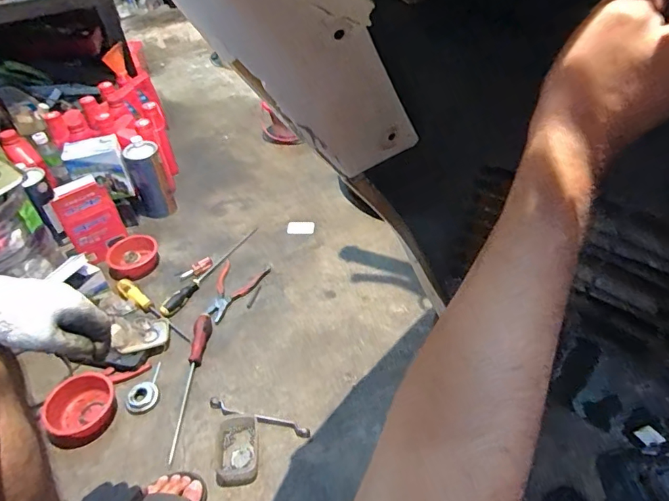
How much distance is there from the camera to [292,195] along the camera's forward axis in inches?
54.07

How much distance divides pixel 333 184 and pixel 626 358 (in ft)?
3.417

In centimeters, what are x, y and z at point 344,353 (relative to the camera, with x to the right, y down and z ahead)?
(2.0, 21.3, 95.7)

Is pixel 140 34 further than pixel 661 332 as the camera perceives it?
Yes

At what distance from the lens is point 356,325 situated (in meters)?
1.002

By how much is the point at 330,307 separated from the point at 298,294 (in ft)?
0.285

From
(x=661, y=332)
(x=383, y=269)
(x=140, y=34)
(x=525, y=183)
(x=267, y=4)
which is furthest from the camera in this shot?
(x=140, y=34)

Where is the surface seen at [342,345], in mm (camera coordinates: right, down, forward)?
(16, 201, 972)

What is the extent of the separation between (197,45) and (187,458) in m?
2.077

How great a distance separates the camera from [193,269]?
1.144 m

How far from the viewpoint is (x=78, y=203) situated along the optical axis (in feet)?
3.548

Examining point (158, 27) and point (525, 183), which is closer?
point (525, 183)

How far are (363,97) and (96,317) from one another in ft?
1.206

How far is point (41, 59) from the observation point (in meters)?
1.795

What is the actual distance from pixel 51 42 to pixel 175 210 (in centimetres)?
110.2

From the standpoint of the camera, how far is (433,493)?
23.6 cm

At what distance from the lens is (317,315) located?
103.7 centimetres

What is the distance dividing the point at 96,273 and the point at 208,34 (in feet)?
2.949

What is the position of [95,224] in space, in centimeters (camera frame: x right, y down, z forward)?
(-58.7, -6.4, 113.2)

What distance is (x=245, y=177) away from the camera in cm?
145.5

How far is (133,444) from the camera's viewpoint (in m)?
0.840

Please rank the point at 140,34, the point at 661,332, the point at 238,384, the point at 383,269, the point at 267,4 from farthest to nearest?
1. the point at 140,34
2. the point at 383,269
3. the point at 238,384
4. the point at 661,332
5. the point at 267,4

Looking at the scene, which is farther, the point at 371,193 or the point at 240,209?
the point at 240,209
